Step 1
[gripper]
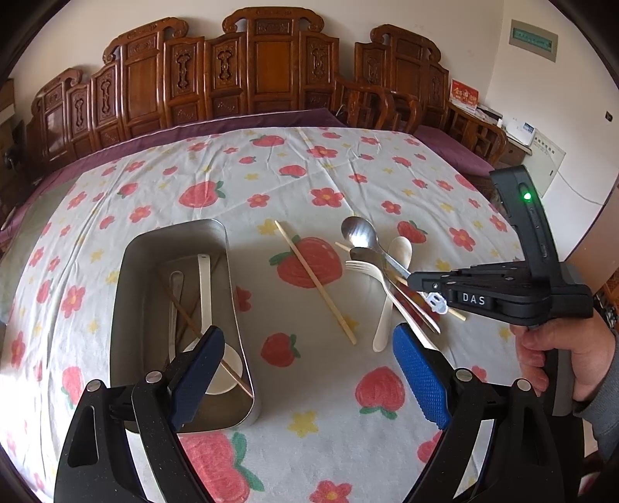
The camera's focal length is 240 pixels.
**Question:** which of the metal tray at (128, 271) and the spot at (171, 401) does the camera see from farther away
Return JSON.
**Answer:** {"result": "metal tray at (128, 271)"}

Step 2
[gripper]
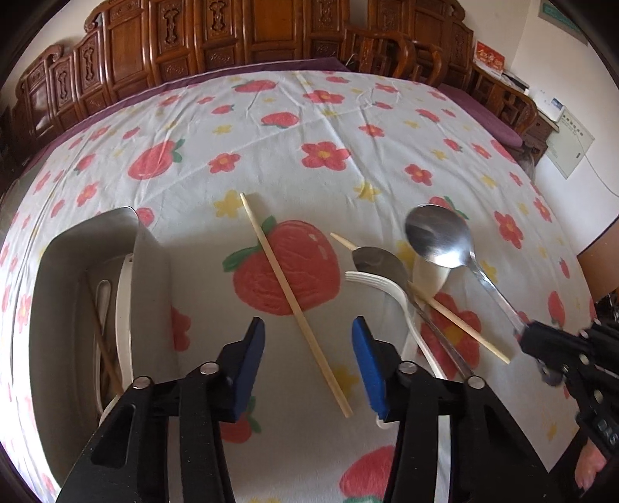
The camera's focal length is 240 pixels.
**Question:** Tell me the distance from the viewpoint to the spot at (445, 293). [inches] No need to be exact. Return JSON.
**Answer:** {"result_in": 7}

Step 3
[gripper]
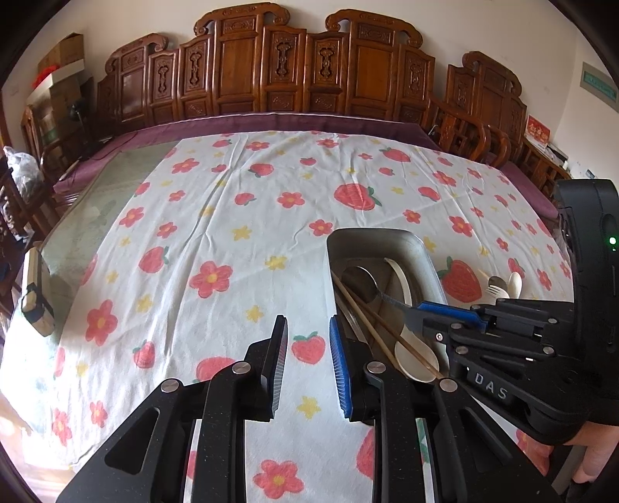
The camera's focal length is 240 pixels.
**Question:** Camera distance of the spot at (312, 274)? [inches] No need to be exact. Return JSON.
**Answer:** {"result_in": 12}

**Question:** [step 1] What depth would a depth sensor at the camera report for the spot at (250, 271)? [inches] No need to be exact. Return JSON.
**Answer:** {"result_in": 11}

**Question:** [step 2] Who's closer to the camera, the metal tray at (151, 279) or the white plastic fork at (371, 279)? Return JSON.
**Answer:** {"result": "metal tray"}

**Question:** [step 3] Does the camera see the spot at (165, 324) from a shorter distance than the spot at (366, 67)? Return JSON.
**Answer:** {"result": true}

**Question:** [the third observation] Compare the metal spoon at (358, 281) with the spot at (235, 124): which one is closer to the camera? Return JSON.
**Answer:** {"result": "metal spoon at (358, 281)"}

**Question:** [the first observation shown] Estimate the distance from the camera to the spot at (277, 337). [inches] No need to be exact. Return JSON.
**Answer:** {"result_in": 9}

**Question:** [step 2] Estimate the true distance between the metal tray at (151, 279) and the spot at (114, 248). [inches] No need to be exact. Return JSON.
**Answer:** {"result_in": 3}

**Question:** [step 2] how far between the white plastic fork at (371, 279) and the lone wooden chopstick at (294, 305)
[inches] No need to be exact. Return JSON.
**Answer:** {"result_in": 2}

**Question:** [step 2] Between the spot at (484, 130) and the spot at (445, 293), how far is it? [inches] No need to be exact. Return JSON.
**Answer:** {"result_in": 19}

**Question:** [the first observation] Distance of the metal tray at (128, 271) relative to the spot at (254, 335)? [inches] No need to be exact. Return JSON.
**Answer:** {"result_in": 6}

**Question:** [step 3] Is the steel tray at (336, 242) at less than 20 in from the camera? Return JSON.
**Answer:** {"result": true}

